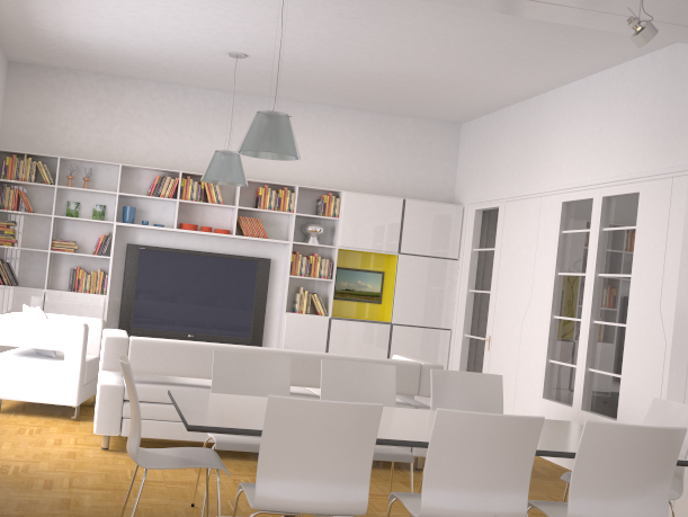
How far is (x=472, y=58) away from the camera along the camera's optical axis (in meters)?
8.90

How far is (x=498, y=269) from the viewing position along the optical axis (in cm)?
1070

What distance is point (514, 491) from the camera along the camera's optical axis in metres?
4.23

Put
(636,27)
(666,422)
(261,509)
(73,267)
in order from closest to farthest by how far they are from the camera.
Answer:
(261,509), (666,422), (636,27), (73,267)

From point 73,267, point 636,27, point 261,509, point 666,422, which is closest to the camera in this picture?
point 261,509

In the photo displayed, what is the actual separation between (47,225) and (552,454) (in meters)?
7.79

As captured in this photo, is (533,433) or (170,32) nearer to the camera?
(533,433)

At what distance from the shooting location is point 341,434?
4.00 m

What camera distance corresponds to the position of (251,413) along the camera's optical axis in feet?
15.8

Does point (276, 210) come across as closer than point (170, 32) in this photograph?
No

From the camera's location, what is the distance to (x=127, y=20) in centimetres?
869

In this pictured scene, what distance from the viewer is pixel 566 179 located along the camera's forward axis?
9.38 metres

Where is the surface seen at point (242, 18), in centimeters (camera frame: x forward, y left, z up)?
(826, 84, 198)

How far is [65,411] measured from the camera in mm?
8892

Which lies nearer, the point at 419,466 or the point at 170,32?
the point at 419,466

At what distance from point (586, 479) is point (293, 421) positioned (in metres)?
1.32

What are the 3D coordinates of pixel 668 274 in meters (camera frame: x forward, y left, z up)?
(7.58, -2.42, -0.12)

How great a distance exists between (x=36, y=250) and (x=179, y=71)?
2.49 metres

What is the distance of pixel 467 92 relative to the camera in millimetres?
10417

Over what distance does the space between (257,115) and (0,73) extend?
4.58 metres

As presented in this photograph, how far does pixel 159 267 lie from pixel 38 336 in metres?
2.96

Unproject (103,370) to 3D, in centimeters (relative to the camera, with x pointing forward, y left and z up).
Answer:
(719, 176, -81)

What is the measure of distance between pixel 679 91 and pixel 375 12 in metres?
2.38
